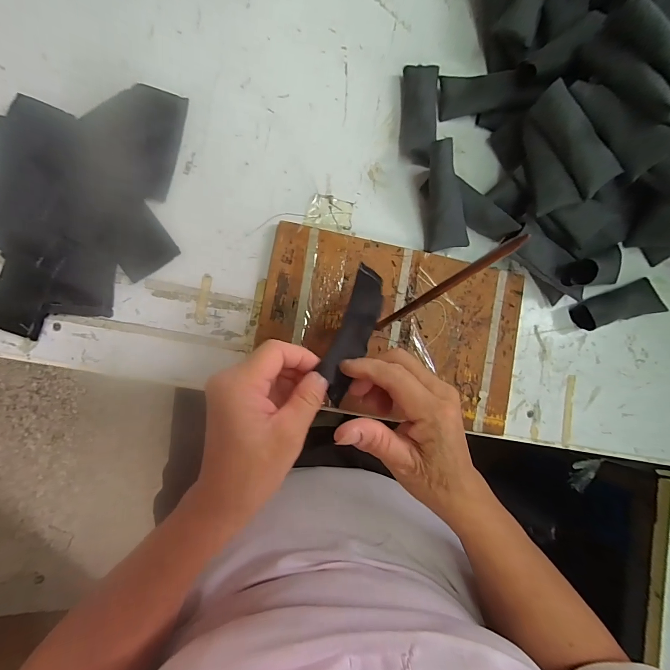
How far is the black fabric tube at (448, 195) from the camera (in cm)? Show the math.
Endpoints: (432, 142), (449, 248)
Physical size ≈ 11.0 cm
Apparent size = √((449 - 432)² + (248 - 142)²) = 107 px
Focal length ≈ 340 px
Depth = focal length · physical size / apparent size = 340 · 11.0 / 107 = 35.0 cm
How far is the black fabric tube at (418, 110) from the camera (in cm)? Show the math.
Endpoints: (421, 65), (417, 164)
Physical size ≈ 10.8 cm
Apparent size = √((421 - 417)² + (164 - 65)²) = 99 px
Depth = focal length · physical size / apparent size = 340 · 10.8 / 99 = 37.1 cm
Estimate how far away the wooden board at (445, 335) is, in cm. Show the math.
Endpoints: (261, 299), (513, 356)
Physical size ≈ 27.1 cm
Apparent size = √((513 - 261)² + (356 - 299)²) = 258 px
Depth = focal length · physical size / apparent size = 340 · 27.1 / 258 = 35.7 cm
